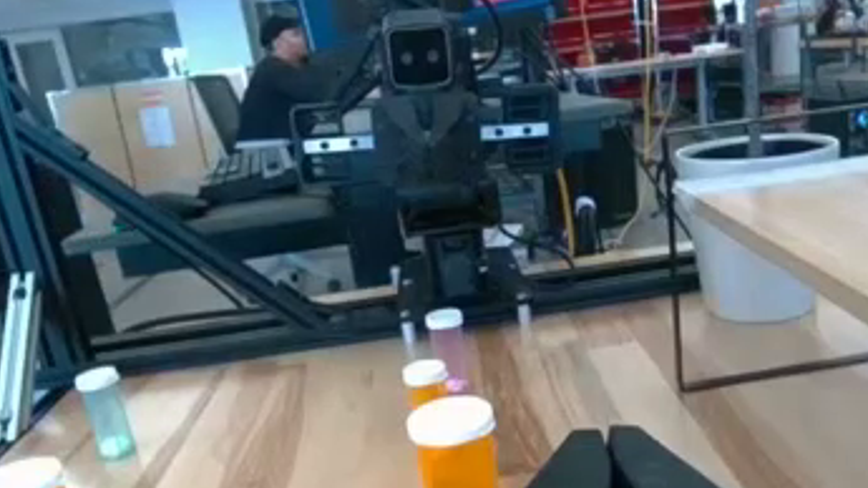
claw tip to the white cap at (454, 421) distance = 321 millimeters
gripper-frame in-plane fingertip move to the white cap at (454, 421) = left: 49 millimeters, then down: 142 millimeters
